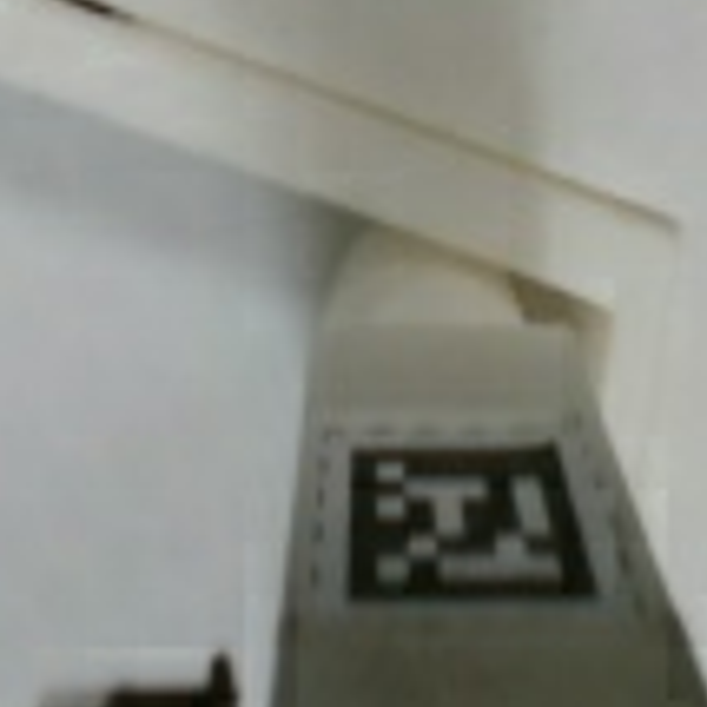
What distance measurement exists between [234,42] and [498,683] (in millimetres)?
67

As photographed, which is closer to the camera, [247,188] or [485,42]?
[485,42]

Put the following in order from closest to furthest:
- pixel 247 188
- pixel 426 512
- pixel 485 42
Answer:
pixel 426 512
pixel 485 42
pixel 247 188

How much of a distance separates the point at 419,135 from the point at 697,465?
0.04 meters

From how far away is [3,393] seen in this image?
6.14 inches

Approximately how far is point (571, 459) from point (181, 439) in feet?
0.26

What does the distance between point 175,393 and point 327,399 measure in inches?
2.43

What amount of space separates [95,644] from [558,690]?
0.353 feet

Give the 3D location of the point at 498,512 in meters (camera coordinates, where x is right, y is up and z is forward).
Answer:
(0.012, -0.007, 0.085)

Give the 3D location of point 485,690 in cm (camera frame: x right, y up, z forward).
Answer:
(0.9, -1.2, 6.9)

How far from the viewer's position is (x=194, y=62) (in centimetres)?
12.3

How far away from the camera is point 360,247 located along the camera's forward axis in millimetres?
147

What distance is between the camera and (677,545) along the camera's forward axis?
13.2cm

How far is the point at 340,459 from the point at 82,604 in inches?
3.24

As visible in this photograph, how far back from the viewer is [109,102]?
0.405 ft

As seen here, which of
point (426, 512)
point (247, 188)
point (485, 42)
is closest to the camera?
point (426, 512)

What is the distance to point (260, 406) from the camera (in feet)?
0.51

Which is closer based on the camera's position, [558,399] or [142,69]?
[558,399]

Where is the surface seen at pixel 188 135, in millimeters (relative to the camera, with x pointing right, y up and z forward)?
(-20, 15, 124)

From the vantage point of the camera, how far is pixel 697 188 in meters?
0.12

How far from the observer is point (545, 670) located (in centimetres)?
7.1

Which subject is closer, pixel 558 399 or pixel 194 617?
pixel 558 399

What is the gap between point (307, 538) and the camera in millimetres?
82
